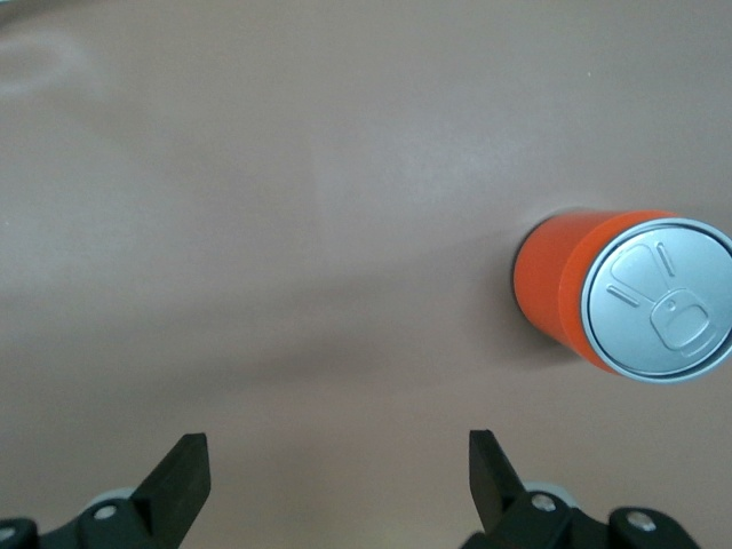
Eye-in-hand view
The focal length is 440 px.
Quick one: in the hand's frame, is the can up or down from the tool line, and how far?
up by 1.7cm
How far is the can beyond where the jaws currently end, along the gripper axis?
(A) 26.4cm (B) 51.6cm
(A) 26.4cm
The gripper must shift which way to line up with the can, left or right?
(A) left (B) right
(B) right
